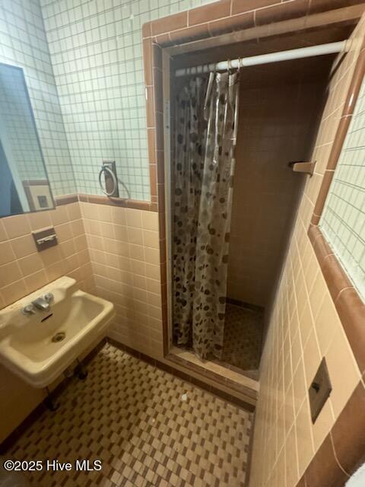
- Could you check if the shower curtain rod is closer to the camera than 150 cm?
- yes
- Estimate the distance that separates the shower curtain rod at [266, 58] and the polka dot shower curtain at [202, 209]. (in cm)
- about 70 cm
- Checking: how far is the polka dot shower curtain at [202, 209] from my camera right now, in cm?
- about 130 cm
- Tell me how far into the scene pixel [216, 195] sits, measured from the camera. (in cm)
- about 127 cm
